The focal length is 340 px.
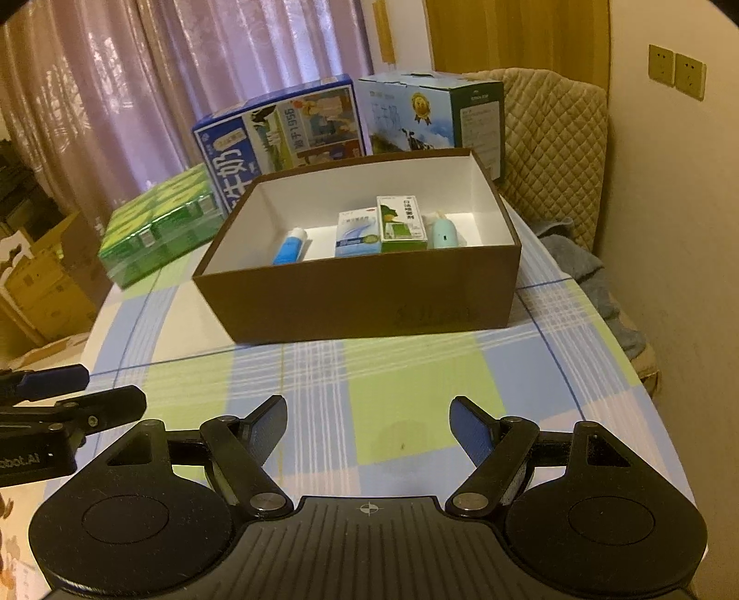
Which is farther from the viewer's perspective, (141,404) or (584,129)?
(584,129)

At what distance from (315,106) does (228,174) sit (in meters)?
0.195

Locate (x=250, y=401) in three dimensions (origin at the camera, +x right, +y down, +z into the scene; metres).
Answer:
(-0.133, 0.093, 0.367)

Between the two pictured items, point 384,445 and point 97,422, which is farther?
point 384,445

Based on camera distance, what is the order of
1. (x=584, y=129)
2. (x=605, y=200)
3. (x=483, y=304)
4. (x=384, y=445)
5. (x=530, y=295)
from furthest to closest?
1. (x=605, y=200)
2. (x=584, y=129)
3. (x=530, y=295)
4. (x=483, y=304)
5. (x=384, y=445)

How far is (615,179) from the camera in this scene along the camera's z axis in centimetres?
71.3

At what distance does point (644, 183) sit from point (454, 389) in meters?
0.781

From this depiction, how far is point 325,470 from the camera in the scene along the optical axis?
300 millimetres

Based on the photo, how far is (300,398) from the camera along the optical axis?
0.361 m

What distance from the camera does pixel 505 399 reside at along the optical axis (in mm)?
317

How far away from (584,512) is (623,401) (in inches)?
12.74

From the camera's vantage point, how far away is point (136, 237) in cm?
52.7

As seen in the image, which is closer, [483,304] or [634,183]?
[483,304]

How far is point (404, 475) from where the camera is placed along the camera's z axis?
0.936ft

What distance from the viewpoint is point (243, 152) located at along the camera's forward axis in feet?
1.688

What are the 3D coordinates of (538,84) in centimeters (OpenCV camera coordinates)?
(36.9, -51.2, 55.7)

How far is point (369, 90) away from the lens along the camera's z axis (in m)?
0.570

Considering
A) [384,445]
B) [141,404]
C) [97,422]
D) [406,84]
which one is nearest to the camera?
[97,422]

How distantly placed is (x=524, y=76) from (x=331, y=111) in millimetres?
438

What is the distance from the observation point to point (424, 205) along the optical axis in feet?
1.724

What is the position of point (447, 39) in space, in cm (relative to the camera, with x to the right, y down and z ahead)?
(16.1, -57.1, 51.9)

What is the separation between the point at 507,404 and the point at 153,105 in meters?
1.686

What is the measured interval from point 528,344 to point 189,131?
150.2cm
